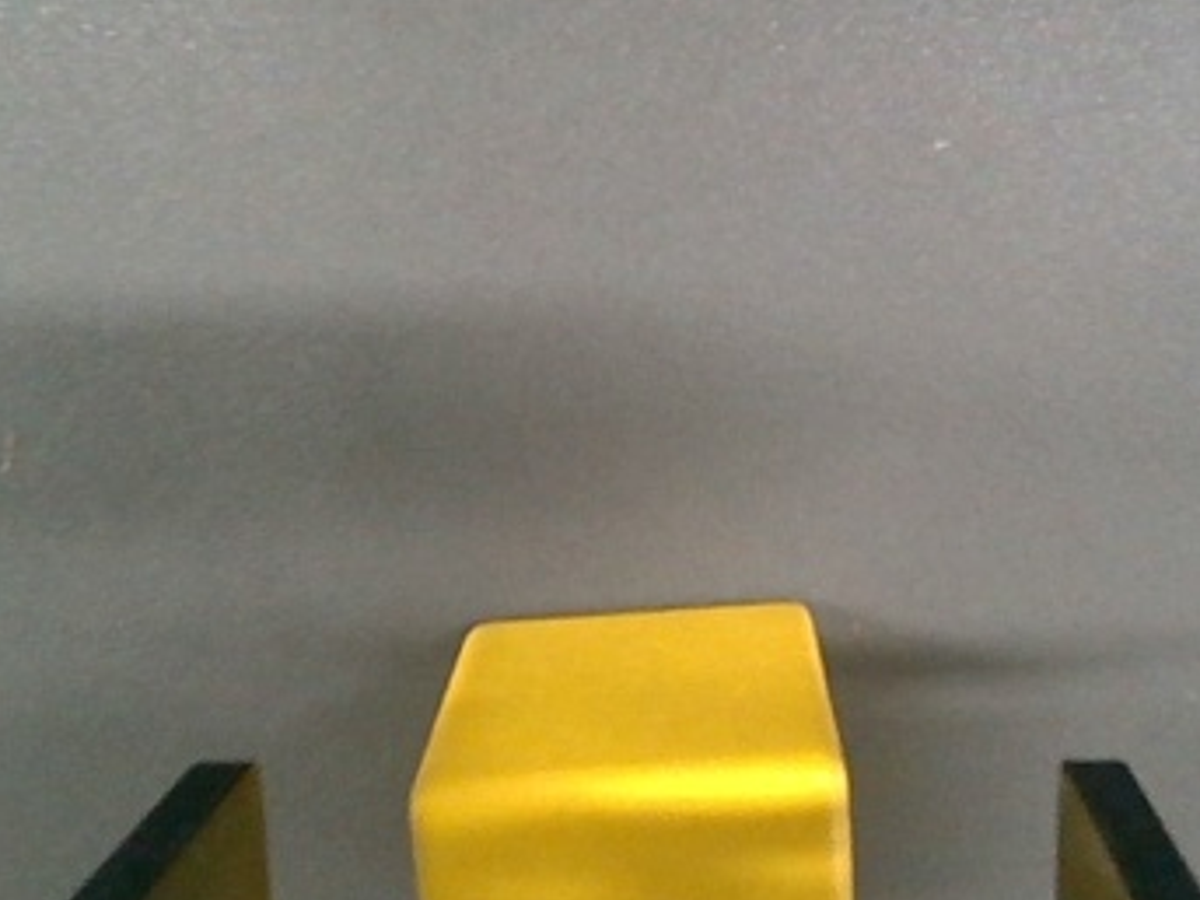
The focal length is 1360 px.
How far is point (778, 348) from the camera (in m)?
0.19
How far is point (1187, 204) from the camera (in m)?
0.19
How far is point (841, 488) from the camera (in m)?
0.20
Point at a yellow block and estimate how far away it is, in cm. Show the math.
Pixel: (631, 842)
Endpoints: (421, 896), (847, 866)
Apparent span = √((847 - 421)² + (896 - 866)²) = 427 px
True span ≈ 4.7 cm
Distance from the camera = focal length · true span / apparent span = 1360 · 4.7 / 427 = 15.0 cm
